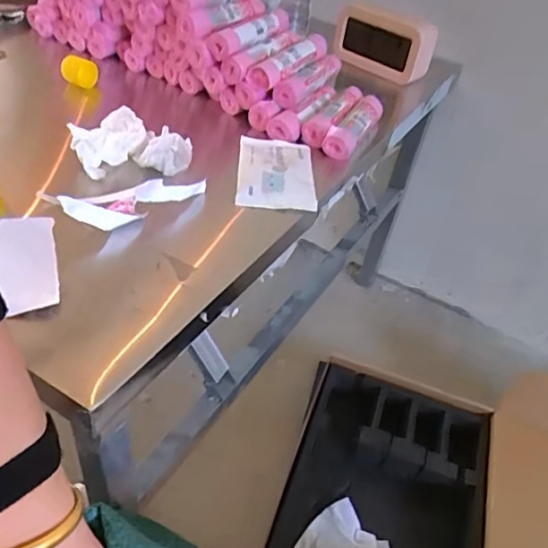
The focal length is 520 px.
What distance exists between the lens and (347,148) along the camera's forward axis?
1.842 ft

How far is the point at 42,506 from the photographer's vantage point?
0.26 meters

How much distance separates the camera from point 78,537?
11.18 inches

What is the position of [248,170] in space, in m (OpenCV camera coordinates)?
(-0.025, -0.100, 0.507)

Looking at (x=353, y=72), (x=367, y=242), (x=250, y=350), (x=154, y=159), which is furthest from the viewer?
(x=367, y=242)

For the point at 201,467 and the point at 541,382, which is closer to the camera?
the point at 201,467

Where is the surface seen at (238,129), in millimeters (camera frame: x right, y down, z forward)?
(-43, -174, 632)

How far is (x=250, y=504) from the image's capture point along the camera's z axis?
0.71 m

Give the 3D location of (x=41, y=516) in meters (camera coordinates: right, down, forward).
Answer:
(-0.117, 0.122, 0.264)

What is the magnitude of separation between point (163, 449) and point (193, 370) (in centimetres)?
38.9

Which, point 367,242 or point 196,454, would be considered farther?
point 367,242

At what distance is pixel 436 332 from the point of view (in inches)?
40.95

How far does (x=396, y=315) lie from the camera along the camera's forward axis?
110.3 cm

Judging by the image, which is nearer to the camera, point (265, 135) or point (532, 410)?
point (265, 135)

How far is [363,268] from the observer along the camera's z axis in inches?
47.53

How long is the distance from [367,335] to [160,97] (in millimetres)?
605

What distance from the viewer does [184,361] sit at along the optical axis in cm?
91.4

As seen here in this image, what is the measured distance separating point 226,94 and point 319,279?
30.8 centimetres

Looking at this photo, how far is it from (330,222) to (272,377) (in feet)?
1.37

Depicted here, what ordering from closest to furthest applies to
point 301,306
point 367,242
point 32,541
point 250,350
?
point 32,541, point 250,350, point 301,306, point 367,242

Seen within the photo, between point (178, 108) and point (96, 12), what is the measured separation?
0.15 meters

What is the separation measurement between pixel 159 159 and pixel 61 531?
31.9 cm

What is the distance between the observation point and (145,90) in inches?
27.24
